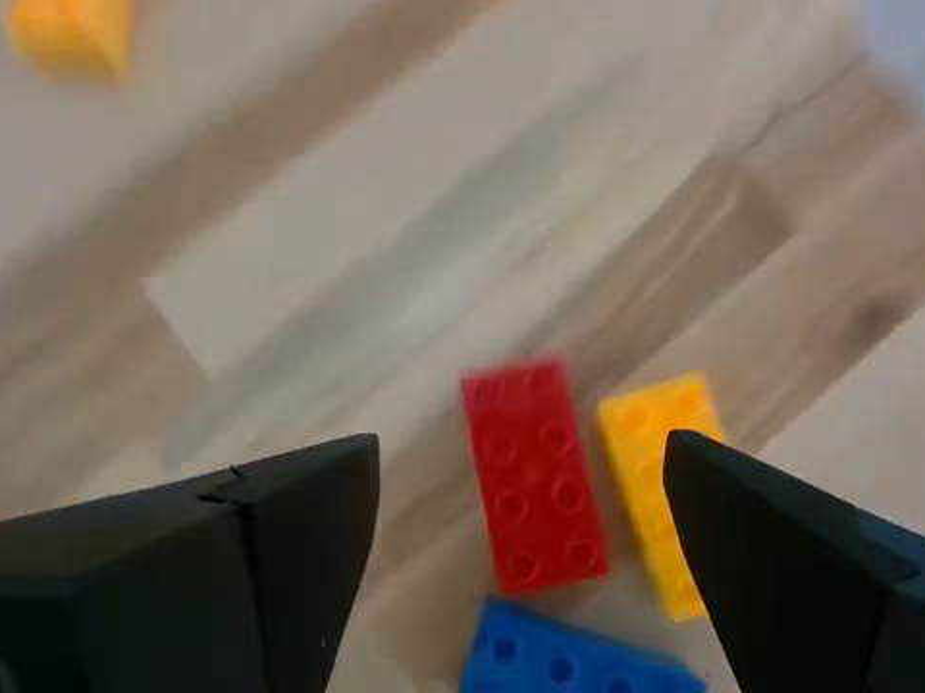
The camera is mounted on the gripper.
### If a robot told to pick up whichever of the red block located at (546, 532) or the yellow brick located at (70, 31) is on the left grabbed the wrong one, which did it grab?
the red block

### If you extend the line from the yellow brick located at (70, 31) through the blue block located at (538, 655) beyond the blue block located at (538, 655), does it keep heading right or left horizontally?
right

